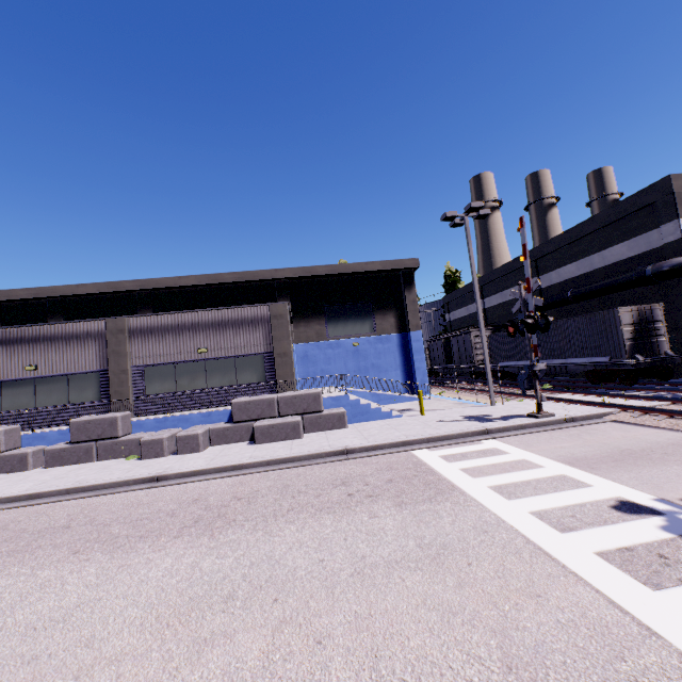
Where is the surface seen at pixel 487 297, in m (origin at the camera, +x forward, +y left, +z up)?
(37.06, -15.93, 4.69)

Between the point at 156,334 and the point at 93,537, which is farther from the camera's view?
the point at 156,334

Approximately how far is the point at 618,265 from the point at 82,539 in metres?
28.8

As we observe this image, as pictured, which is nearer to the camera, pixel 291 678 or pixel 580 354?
pixel 291 678

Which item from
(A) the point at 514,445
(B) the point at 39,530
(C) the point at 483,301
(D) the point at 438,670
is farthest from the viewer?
(C) the point at 483,301

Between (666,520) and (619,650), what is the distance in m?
3.26

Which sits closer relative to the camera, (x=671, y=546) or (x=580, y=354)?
(x=671, y=546)

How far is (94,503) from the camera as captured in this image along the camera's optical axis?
945cm

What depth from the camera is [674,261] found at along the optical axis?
17516 mm

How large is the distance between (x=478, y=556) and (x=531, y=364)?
31.9 feet

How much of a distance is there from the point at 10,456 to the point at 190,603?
47.5 ft

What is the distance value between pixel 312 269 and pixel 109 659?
23.9 m

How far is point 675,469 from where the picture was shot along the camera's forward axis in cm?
729

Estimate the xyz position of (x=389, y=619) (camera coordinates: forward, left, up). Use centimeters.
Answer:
(395, -56, -322)

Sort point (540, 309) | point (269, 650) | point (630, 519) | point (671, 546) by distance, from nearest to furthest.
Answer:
point (269, 650), point (671, 546), point (630, 519), point (540, 309)

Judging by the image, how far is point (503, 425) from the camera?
39.5 ft

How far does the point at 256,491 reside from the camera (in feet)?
29.2

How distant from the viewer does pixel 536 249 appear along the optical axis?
28.5 metres

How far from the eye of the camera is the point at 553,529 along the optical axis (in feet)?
18.0

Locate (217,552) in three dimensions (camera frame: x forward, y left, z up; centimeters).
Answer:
(595, 215, -369)

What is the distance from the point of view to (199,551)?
6.06 meters

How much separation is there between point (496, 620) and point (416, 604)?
2.92ft

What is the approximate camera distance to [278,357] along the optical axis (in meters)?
17.7
